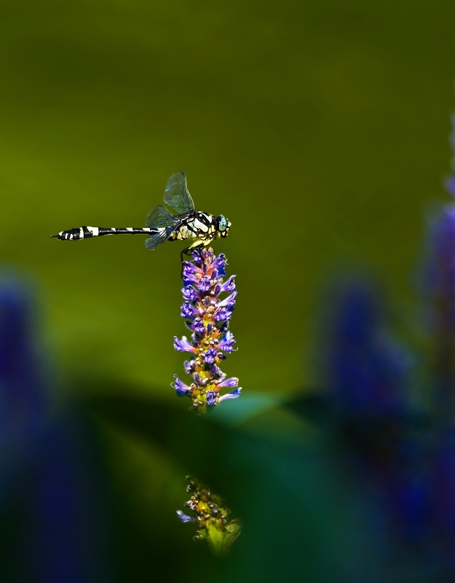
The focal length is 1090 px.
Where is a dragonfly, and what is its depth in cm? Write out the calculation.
Location: (167, 221)
Opposite edges: (52, 235), (225, 217)
Span in pixels = sqrt((225 - 52)**2 + (235 - 217)**2) = 174 px
Actual span ~ 6.9 cm
Distance from the camera = focal length * actual span / span in pixels = 1090 * 6.9 / 174 = 43.2 cm
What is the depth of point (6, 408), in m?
0.214
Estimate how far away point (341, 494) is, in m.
0.208
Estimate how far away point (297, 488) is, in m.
0.206
